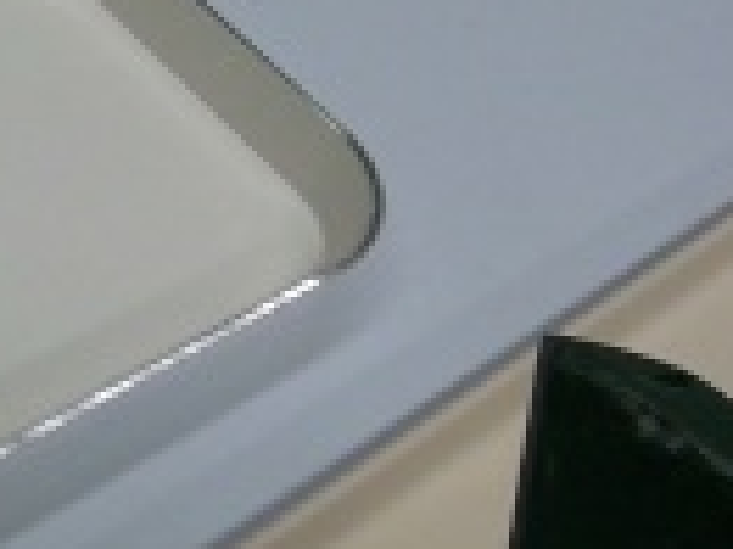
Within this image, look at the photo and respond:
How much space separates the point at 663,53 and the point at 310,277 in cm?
15.9

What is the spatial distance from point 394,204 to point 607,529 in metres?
0.222

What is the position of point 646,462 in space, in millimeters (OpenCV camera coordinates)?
(19, 13, 92)

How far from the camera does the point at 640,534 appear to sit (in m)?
0.092

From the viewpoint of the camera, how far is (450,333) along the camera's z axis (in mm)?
292

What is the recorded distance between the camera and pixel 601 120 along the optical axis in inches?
14.20

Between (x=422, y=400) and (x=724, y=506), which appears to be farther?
(x=422, y=400)

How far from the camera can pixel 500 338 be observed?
0.295m

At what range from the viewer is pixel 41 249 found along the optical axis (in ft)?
0.881

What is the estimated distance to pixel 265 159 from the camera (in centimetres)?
30.9

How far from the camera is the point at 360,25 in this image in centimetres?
35.6

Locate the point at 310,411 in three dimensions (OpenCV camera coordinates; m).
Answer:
(-0.013, 0.029, 0.264)

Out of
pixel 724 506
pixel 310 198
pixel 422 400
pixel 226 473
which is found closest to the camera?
pixel 724 506

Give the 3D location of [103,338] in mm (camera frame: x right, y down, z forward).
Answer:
(-57, 14, 259)

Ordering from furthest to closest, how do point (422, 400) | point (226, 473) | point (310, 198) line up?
point (310, 198) > point (422, 400) > point (226, 473)

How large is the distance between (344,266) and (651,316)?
0.242 feet

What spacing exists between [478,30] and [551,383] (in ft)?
0.919

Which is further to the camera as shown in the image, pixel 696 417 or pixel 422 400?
pixel 422 400

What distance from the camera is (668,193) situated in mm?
348

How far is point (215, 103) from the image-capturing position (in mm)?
313

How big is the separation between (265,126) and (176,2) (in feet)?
0.133

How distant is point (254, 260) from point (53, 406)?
0.065 m

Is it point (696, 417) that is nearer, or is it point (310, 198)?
point (696, 417)
